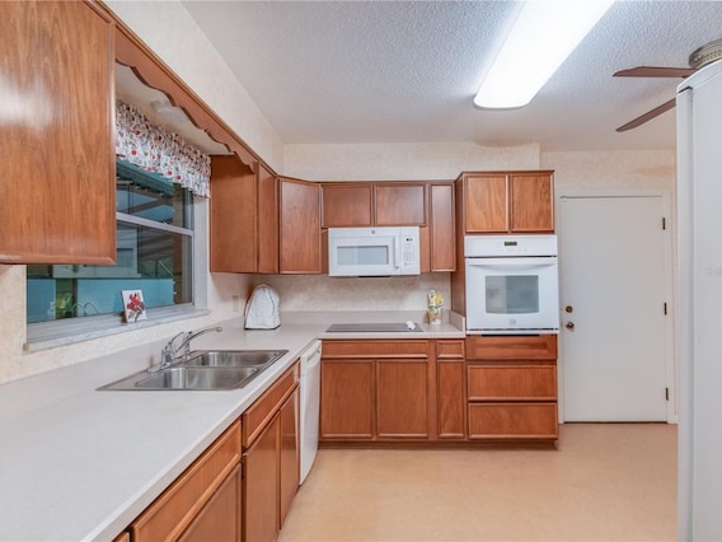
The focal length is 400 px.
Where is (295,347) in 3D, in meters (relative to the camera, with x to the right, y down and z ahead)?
(-0.38, 0.44, 2.31)

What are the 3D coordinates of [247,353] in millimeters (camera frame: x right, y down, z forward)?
(-611, 439, 2138)

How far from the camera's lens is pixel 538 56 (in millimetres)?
2013

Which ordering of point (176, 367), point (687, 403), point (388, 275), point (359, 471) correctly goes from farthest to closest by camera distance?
1. point (388, 275)
2. point (359, 471)
3. point (176, 367)
4. point (687, 403)

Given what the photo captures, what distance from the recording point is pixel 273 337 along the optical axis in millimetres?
2661

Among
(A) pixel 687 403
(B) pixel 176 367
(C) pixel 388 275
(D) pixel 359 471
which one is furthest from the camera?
(C) pixel 388 275

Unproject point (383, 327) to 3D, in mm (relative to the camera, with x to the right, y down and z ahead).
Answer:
(173, 451, 3233)

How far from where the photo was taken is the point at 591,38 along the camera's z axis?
2.02 m

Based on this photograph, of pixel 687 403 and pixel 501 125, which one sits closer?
pixel 687 403

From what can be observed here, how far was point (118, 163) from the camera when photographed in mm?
1826

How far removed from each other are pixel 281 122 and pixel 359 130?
61 cm

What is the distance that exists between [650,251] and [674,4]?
241 centimetres

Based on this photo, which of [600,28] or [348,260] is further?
[348,260]

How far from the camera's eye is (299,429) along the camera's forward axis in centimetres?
226

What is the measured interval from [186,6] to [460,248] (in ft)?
7.56

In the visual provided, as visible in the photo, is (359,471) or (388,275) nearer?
(359,471)

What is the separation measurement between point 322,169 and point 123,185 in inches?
74.7

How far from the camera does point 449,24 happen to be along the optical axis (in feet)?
6.14

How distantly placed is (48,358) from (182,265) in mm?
1305

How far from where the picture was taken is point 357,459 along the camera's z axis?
2835mm

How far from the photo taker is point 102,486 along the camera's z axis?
2.52ft

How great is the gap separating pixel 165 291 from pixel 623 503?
287 centimetres

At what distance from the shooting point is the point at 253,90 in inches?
96.6
